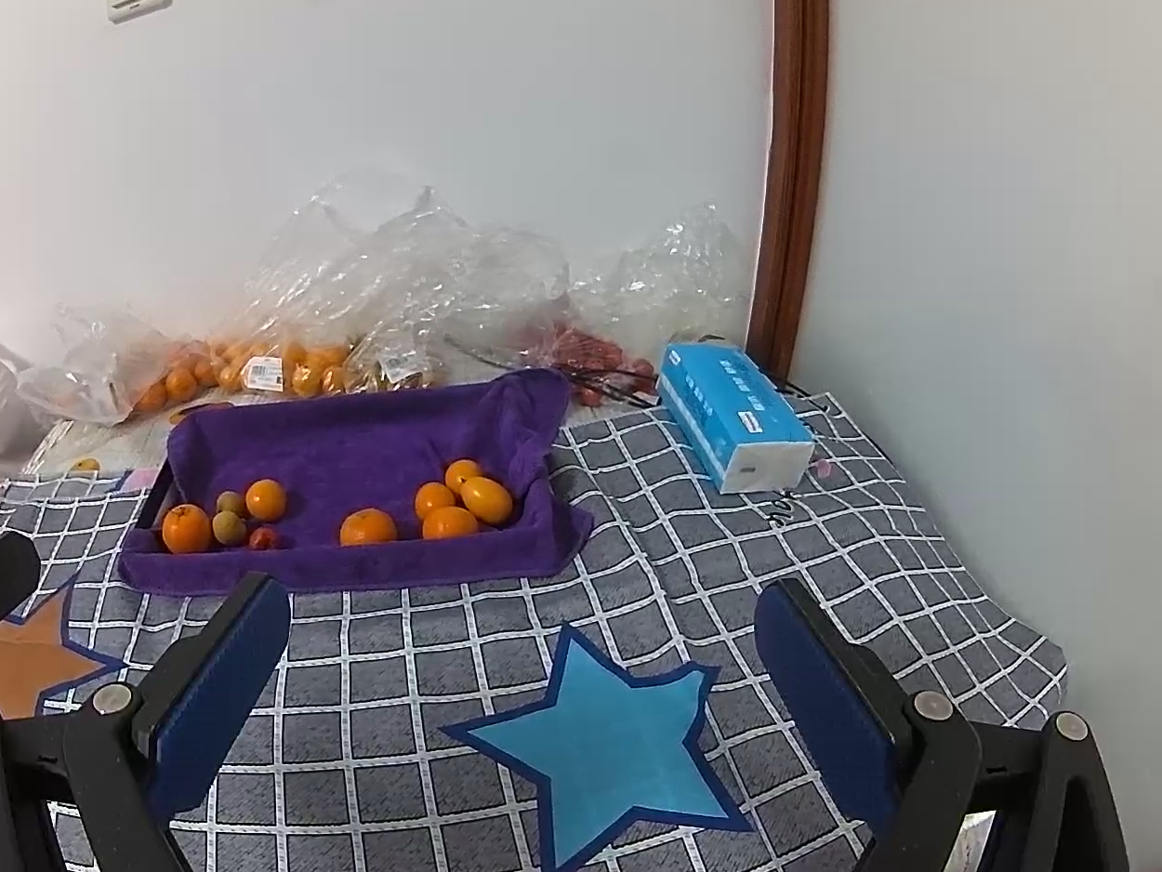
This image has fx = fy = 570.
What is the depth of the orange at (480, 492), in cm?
42.3
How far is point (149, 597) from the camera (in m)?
0.362
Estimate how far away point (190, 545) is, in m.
0.382
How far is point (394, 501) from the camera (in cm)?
46.1
